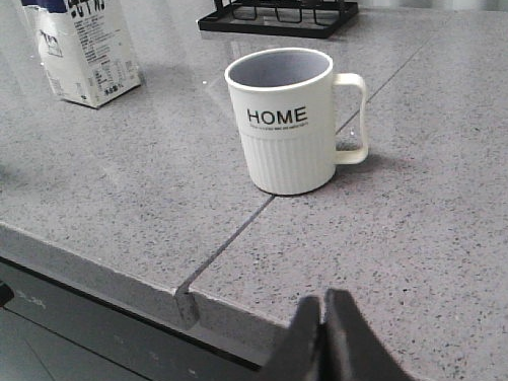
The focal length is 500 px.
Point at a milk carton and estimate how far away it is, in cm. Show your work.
Location: (73, 9)
Edge pixels: (37, 41), (121, 13)
Size in the image = √((121 − 37)² + (41 − 13)²) = 89 px
True size ≈ 9.5 cm
Depth = focal length × true size ÷ size in the image = 500 × 9.5 ÷ 89 = 53.4 cm
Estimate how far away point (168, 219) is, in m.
0.398
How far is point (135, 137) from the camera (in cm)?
51.9
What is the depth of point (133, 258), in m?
0.363
